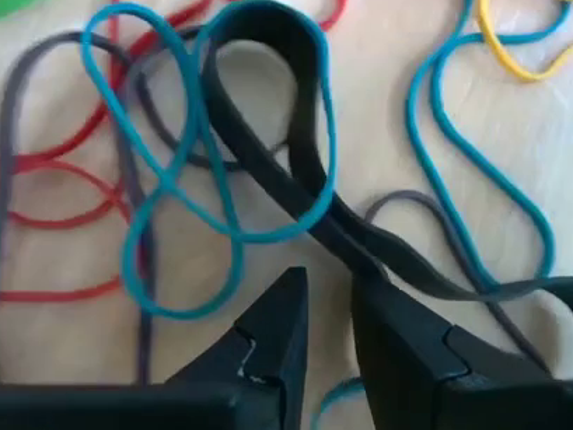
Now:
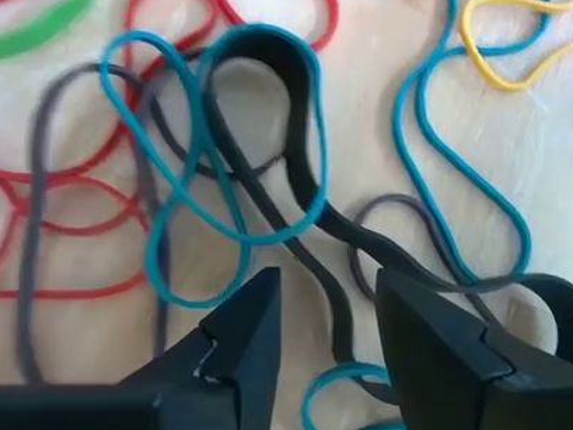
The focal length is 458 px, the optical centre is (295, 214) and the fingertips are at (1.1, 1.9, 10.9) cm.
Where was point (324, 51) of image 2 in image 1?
[332, 31]
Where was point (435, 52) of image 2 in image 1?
[450, 38]
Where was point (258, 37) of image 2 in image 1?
[261, 12]
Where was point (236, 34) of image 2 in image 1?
[236, 9]
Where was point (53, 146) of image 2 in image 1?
[24, 126]
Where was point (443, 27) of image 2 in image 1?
[459, 11]
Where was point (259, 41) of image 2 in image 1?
[263, 17]
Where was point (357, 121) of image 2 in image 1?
[368, 109]
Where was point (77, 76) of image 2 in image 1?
[53, 46]
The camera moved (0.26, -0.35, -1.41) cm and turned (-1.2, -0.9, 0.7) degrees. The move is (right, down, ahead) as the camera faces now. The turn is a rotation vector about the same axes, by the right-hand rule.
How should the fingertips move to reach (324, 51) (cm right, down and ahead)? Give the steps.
Same point in image 1: (332, 31)
Lens distortion: small
Without the rotation = (332, 31) rotated by (1.2, 0.9, -0.7) degrees = (337, 19)
Disparity in y = 19 - 51 = -32 px
Pixels from centre = 19 - 214 = -195 px
Depth = (focal length * move down - pixels from centre * move ahead) / disparity = (458 * (-0.35) - (-195) * (-1.41)) / (-32) = (-160.3 - 274.95) / (-32) = -435.25 / (-32) = 13.6 cm
Right of the camera = (x - centre x) * depth / focal length = (324 - 295) * 13.6 / 458 = 0.9 cm
Down from the camera = (y - centre y) * depth / focal length = (51 - 214) * 13.6 / 458 = -4.8 cm
Offset = (right, down, depth) - fingertips = (0.9, -4.8, 13.6) - (1.1, 1.9, 10.9) = (-0.2, -6.7, 2.7) cm
Is that point where the fingertips would close? no
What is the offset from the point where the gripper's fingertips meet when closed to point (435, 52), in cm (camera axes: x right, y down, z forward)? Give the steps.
Same point in image 1: (450, 38)
Lens distortion: small
Without the rotation = (450, 38) rotated by (1.2, 0.9, -0.7) degrees = (457, 24)
Disparity in y = 24 - 52 = -28 px
Pixels from centre = 24 - 214 = -190 px
Depth = (focal length * move down - pixels from centre * move ahead) / disparity = (458 * (-0.35) - (-190) * (-1.41)) / (-28) = (-160.3 - 267.9) / (-28) = -428.2 / (-28) = 15.3 cm
Right of the camera = (x - centre x) * depth / focal length = (435 - 295) * 15.3 / 458 = 4.7 cm
Down from the camera = (y - centre y) * depth / focal length = (52 - 214) * 15.3 / 458 = -5.4 cm
Offset = (right, down, depth) - fingertips = (4.7, -5.4, 15.3) - (1.1, 1.9, 10.9) = (3.6, -7.3, 4.4) cm
Is that point where the fingertips would close? no
